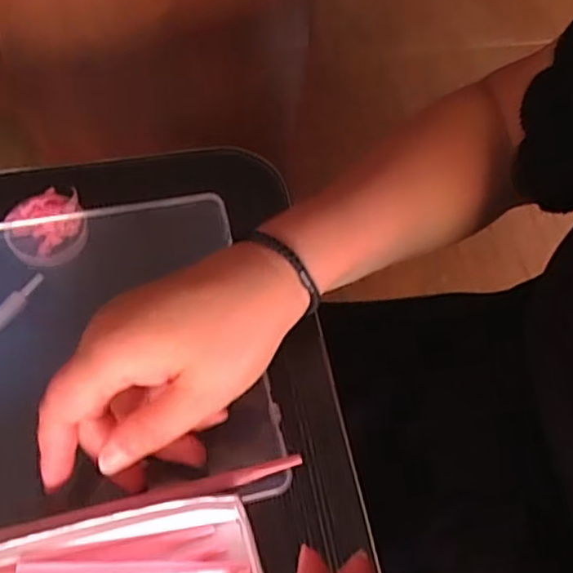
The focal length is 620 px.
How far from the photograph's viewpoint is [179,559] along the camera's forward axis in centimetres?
30.1

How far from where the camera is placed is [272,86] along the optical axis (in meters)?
0.789

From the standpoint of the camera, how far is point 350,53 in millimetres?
1286

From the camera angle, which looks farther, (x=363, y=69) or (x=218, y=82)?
(x=363, y=69)

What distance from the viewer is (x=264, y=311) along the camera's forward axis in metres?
0.284

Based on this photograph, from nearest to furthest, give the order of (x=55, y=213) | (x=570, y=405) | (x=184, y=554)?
(x=570, y=405) → (x=184, y=554) → (x=55, y=213)

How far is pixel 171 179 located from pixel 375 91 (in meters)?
0.958

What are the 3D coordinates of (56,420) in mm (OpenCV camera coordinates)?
(-105, 61, 278)

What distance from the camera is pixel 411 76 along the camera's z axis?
1370 millimetres

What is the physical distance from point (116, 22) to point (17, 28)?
4.17 inches

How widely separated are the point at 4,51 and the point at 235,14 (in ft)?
0.865

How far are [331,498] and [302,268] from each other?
13.2 centimetres

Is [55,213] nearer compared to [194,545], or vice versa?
[194,545]

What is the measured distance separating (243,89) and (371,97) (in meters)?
0.604

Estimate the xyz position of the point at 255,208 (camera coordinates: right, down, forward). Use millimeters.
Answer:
(-25, -62, 491)

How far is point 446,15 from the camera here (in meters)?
1.500

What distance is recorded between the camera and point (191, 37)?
0.709 meters

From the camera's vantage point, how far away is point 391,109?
1.338 meters

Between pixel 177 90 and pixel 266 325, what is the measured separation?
56.4 centimetres

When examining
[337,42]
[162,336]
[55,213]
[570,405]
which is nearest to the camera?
[570,405]

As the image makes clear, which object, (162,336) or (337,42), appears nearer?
(162,336)

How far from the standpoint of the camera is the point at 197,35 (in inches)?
27.85

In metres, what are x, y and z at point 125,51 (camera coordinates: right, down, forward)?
(-0.188, -0.275, 0.712)
